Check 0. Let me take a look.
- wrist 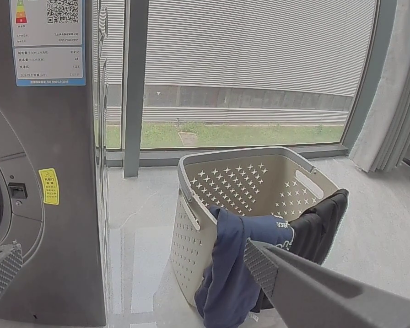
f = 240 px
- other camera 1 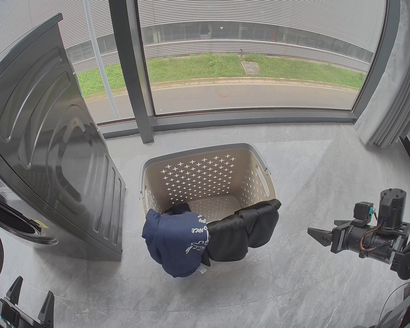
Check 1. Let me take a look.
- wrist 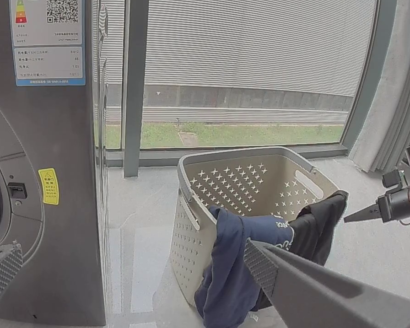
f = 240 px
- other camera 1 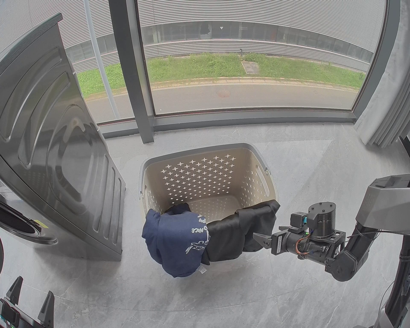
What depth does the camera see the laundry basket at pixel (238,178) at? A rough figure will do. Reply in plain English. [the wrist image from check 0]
I'd estimate 73 centimeters.

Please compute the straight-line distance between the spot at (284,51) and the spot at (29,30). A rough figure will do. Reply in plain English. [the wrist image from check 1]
Roughly 122 centimeters.

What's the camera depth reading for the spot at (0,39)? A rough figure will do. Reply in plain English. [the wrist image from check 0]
Maybe 13 centimeters.

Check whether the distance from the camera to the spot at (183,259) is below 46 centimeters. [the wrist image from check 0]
no

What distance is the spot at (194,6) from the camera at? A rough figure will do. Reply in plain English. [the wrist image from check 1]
It's about 85 centimeters away.

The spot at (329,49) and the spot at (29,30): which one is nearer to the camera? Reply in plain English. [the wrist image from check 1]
The spot at (29,30) sits closer.

